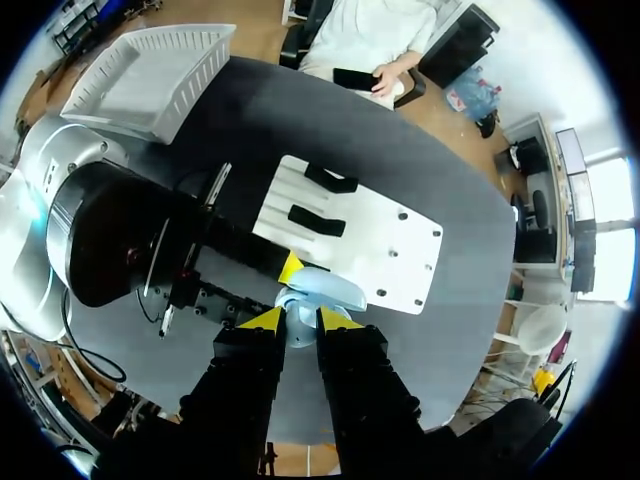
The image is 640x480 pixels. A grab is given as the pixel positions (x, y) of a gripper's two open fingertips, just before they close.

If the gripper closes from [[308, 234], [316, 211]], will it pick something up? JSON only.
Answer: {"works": false, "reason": "blocked"}

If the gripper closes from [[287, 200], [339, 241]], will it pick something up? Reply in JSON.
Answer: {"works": true}

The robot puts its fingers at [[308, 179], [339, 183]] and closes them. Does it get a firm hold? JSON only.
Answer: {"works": false, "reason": "too_narrow"}

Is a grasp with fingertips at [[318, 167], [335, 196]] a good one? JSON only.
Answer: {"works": false, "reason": "finger_hits_object"}

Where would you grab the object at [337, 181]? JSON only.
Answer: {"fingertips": [[322, 195], [331, 169]]}

